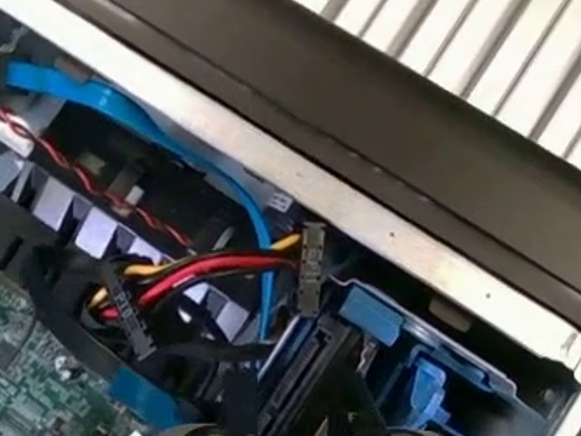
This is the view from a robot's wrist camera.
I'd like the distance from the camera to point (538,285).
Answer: Approximately 0.174 m
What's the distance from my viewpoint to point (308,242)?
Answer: Approximately 0.175 m
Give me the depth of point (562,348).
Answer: Approximately 0.172 m
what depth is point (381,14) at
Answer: Approximately 0.368 m
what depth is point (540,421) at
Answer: Approximately 0.185 m
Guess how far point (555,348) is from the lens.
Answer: Approximately 0.172 m
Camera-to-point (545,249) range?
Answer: Approximately 0.173 m
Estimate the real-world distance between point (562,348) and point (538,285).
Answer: Approximately 0.016 m
